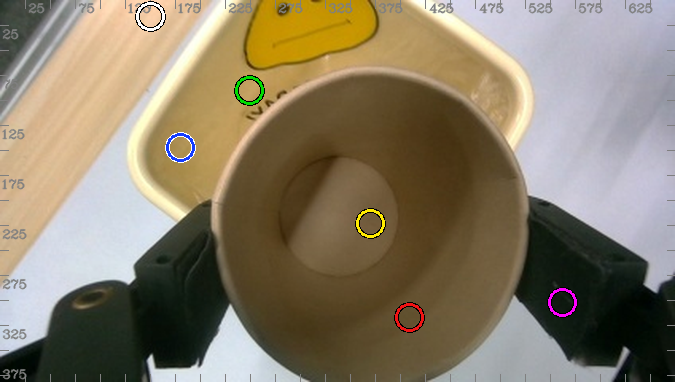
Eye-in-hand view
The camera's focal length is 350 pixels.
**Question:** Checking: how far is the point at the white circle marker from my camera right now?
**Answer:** Around 32.4cm

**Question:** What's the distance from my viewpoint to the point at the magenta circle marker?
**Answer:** Around 7.1cm

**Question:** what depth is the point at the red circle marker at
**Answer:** Around 9.9cm

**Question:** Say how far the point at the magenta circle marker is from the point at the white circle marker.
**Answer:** Around 38.6cm

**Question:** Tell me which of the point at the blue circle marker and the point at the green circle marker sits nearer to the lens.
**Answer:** The point at the blue circle marker

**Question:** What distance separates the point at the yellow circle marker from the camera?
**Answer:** Around 16.6cm

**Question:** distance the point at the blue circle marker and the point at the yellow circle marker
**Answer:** Around 11.1cm

